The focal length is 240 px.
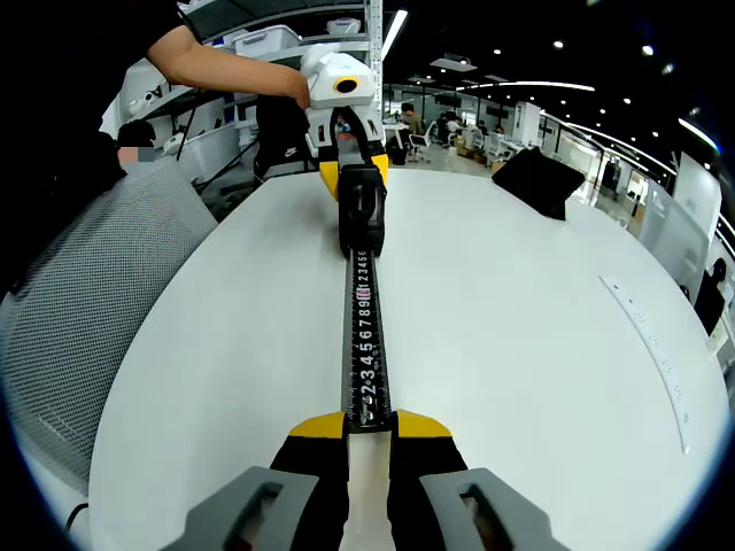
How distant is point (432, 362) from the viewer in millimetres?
151

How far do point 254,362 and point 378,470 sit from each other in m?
0.105

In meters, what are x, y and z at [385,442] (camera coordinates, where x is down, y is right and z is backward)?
(0.080, 0.007, -0.113)

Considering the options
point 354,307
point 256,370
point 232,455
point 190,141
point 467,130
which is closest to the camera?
point 232,455

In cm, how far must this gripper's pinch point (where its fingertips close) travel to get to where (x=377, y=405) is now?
0.8

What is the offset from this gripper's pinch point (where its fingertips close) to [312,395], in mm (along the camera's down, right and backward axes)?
(-1, -39, -7)

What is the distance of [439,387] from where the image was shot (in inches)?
5.38

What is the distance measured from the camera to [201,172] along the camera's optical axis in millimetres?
894

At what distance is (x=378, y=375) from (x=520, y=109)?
653.4 centimetres

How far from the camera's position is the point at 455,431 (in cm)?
11.5

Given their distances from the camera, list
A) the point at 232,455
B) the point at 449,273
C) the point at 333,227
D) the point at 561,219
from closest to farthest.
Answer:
the point at 232,455 < the point at 449,273 < the point at 333,227 < the point at 561,219

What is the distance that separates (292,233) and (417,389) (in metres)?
0.255

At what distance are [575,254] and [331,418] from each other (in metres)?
0.407

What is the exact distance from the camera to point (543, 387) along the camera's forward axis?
5.06 inches

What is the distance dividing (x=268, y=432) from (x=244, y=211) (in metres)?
0.403

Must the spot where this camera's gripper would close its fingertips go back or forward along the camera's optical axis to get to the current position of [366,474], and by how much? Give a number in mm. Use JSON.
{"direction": "back", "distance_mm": 26}

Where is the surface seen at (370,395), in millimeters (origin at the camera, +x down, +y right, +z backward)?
(55, -1, -123)

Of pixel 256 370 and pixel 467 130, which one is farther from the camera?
pixel 467 130

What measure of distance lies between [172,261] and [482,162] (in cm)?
524.7

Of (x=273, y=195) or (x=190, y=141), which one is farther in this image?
(x=190, y=141)

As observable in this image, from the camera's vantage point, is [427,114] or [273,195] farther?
[427,114]

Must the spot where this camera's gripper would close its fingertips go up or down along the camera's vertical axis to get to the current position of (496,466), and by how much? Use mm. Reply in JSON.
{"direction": "down", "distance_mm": 34}

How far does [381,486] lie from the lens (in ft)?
0.311

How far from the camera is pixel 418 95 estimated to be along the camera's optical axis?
440.1 cm

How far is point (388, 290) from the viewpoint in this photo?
0.211 meters

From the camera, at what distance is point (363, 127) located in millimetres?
250

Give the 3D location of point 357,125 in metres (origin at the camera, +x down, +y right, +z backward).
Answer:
(-0.209, -0.017, -0.251)
